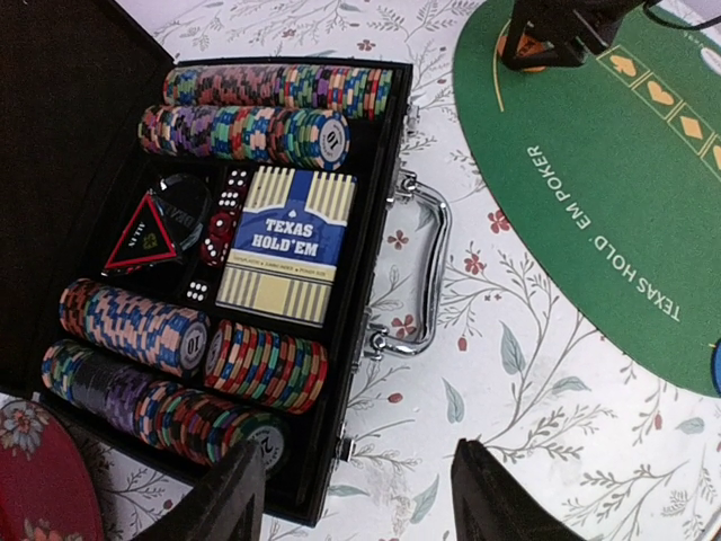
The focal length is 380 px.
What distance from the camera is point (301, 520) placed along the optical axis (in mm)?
158

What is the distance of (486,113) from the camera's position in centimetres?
26.6

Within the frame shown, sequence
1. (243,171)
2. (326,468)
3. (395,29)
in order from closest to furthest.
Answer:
(326,468) → (243,171) → (395,29)

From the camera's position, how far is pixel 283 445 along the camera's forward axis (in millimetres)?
189

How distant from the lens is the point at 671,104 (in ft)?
0.855

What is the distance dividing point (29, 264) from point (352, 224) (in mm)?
221

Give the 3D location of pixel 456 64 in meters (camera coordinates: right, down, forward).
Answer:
(0.084, -0.169, 0.287)

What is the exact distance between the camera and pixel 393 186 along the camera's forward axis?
0.218m

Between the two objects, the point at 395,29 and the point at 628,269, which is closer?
the point at 628,269

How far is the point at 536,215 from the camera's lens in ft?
0.768

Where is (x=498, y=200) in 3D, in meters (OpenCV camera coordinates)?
(0.093, -0.043, 0.240)

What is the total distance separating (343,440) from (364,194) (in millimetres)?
137

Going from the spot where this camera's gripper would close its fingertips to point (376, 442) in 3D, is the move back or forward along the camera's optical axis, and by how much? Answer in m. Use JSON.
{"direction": "forward", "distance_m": 0.106}

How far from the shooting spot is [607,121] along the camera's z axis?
0.256m

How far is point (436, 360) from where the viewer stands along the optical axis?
0.212 meters

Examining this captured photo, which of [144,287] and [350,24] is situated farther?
[350,24]

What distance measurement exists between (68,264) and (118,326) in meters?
0.076

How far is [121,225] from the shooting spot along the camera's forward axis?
0.238m

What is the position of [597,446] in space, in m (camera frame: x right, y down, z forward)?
(0.145, 0.109, 0.183)

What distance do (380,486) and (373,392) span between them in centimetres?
5.5

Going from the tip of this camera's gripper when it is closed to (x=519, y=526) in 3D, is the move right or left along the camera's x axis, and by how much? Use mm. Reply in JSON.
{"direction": "right", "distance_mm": 29}

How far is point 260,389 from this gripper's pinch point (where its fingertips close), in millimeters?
98

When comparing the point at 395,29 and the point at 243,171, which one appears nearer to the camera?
the point at 243,171

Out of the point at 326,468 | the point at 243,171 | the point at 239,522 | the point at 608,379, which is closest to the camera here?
the point at 239,522

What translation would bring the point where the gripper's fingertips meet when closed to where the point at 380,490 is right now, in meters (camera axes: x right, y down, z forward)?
(0.012, 0.074, 0.096)

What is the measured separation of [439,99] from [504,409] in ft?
0.740

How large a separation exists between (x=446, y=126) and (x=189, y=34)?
304 millimetres
